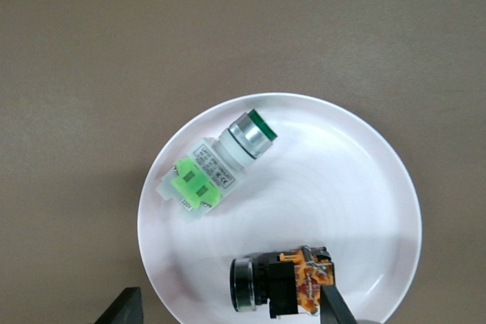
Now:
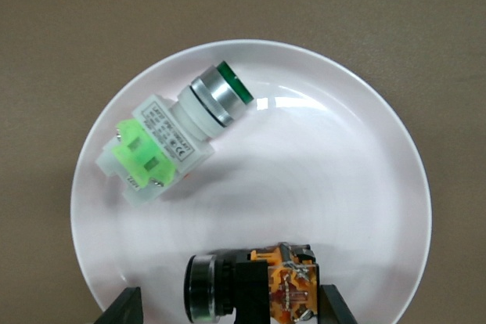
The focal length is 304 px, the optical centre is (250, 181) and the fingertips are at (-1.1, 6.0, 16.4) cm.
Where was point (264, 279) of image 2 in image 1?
[291, 275]
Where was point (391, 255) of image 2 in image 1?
[392, 251]
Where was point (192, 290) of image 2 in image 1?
[237, 286]
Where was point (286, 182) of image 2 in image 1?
[304, 198]
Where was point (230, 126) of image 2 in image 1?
[259, 157]
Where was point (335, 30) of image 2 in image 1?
[339, 77]
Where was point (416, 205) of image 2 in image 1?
[409, 213]
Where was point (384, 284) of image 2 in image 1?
[387, 273]
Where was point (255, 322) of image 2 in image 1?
[285, 309]
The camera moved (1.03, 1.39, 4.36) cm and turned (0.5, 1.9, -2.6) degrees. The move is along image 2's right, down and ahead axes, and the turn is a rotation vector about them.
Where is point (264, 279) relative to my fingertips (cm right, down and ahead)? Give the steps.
In image 1: (291, 275)
Lens distortion: small
Without the rotation = (291, 275) rotated by (-0.5, -1.9, 2.6) degrees = (277, 279)
Parallax in x = 277 - 264 = 13 px
Pixels from centre = 277 - 250 = 27 px
Depth = (focal length * move right - pixels from centre * move ahead) / parallax = (304 * 1.03 - 27 * 4.36) / 13 = (313.12 - 117.72) / 13 = 195.4 / 13 = 15.0 cm
Right of the camera = (x - centre x) * depth / focal length = (264 - 250) * 15.0 / 304 = 0.7 cm
Down from the camera = (y - centre y) * depth / focal length = (279 - 181) * 15.0 / 304 = 4.8 cm
Offset = (right, down, depth) - fingertips = (0.7, 4.8, 15.0) - (-1.1, 6.0, 16.4) = (1.8, -1.2, -1.4) cm
Would closing now pinch that exact spot? maybe
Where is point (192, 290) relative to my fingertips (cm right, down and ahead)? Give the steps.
In image 1: (237, 286)
Lens distortion: small
Without the rotation = (237, 286) rotated by (-0.5, -1.9, 2.6) degrees = (222, 288)
Parallax in x = 222 - 192 = 30 px
Pixels from centre = 222 - 250 = -28 px
Depth = (focal length * move right - pixels from centre * move ahead) / parallax = (304 * 1.03 - (-28) * 4.36) / 30 = (313.12 - (-122.08)) / 30 = 435.2 / 30 = 14.5 cm
Right of the camera = (x - centre x) * depth / focal length = (192 - 250) * 14.5 / 304 = -2.8 cm
Down from the camera = (y - centre y) * depth / focal length = (290 - 181) * 14.5 / 304 = 5.2 cm
Offset = (right, down, depth) - fingertips = (-2.8, 5.2, 14.5) - (-1.1, 6.0, 16.4) = (-1.7, -0.8, -1.9) cm
Would closing now pinch that exact spot? yes
